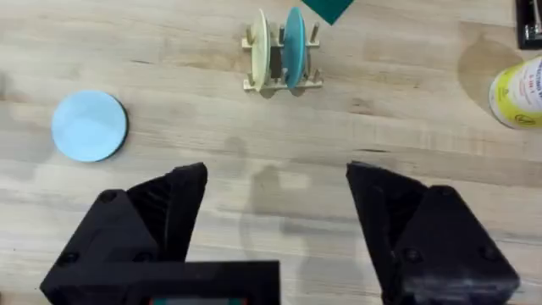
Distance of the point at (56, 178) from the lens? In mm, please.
488
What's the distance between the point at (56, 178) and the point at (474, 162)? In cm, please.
67.6
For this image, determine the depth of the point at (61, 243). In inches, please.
18.9
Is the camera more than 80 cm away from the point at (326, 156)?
No
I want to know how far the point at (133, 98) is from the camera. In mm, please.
502
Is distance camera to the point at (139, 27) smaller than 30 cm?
No
